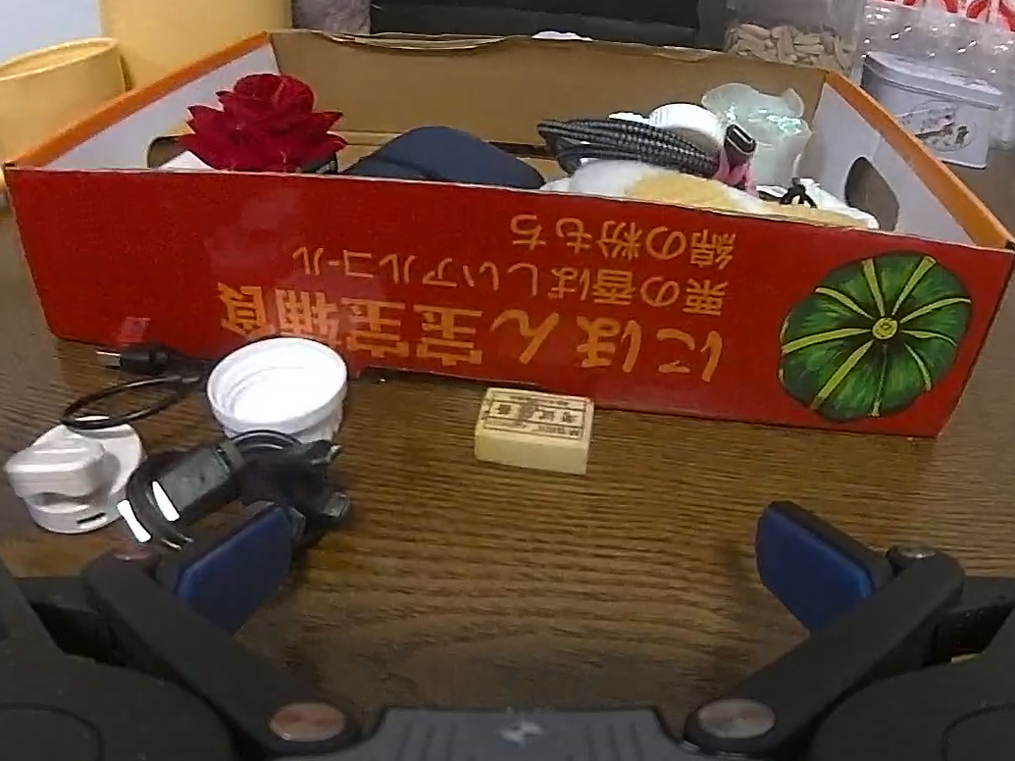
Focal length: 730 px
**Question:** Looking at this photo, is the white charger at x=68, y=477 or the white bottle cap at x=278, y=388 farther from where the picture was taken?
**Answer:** white bottle cap

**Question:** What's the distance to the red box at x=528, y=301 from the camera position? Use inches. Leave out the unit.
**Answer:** 8.0

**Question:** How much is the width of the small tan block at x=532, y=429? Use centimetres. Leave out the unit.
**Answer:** 2.2

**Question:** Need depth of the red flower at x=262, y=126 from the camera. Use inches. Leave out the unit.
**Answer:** 9.3

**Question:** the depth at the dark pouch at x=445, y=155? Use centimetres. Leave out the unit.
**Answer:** 29.2

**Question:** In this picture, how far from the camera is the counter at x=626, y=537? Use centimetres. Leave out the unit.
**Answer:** 18.1

